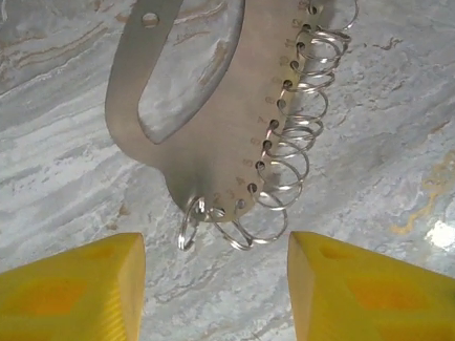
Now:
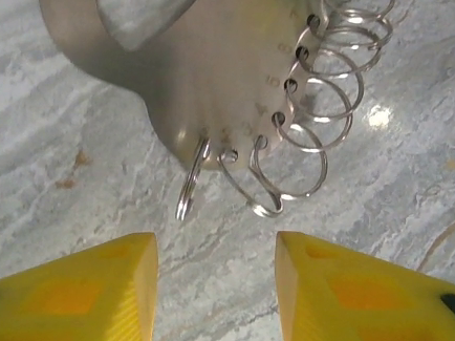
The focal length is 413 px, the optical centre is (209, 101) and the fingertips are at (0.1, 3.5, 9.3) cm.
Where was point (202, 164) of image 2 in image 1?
[199, 216]
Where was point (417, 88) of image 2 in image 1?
[359, 170]
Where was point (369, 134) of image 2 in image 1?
[323, 203]
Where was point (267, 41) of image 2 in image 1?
[243, 136]
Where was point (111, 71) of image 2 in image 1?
[143, 155]
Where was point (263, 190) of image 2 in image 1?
[241, 235]
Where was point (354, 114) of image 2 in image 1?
[311, 187]
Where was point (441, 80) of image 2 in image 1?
[378, 164]
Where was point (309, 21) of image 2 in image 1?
[271, 123]
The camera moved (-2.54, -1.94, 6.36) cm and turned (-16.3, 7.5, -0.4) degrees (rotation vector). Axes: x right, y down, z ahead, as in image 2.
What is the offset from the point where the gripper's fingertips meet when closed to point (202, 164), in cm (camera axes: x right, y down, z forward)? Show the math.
In image 1: (199, 216)
Lens distortion: small
With the camera's turn undone = (199, 216) rotated by (16.3, -7.5, 0.4) degrees = (145, 96)
Disparity in y = 96 − 164 = -68 px
Pixels from centre = 96 − 101 = -5 px
Depth = (focal length × move down − pixels from centre × move ahead) / disparity = (413 × (-1.94) − (-5) × 6.36) / (-68) = (-801.22 − (-31.8)) / (-68) = -769.42 / (-68) = 11.3 cm
Right of the camera = (x − centre x) × depth / focal length = (202 − 209) × 11.3 / 413 = -0.2 cm
Down from the camera = (y − centre y) × depth / focal length = (164 − 101) × 11.3 / 413 = 1.7 cm
Offset = (right, down, depth) − fingertips = (-0.2, 1.7, 11.3) − (0.1, 3.5, 9.3) = (-0.3, -1.8, 2.0) cm
Between the fingers? no
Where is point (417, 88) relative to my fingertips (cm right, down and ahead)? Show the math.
In image 1: (359, 170)
Lens distortion: small
With the camera's turn undone = (359, 170) rotated by (16.3, -7.5, 0.4) degrees = (299, 52)
Disparity in x = 299 − 417 = -118 px
Pixels from centre = 299 − 209 = 90 px
Depth = (focal length × move right − pixels from centre × move ahead) / disparity = (413 × (-2.54) − 90 × 6.36) / (-118) = (-1049.02 − 572.4) / (-118) = -1621.42 / (-118) = 13.7 cm
Right of the camera = (x − centre x) × depth / focal length = (417 − 209) × 13.7 / 413 = 6.9 cm
Down from the camera = (y − centre y) × depth / focal length = (88 − 101) × 13.7 / 413 = -0.4 cm
Offset = (right, down, depth) − fingertips = (6.9, -0.4, 13.7) − (0.1, 3.5, 9.3) = (6.8, -3.9, 4.4) cm
Between the fingers? no
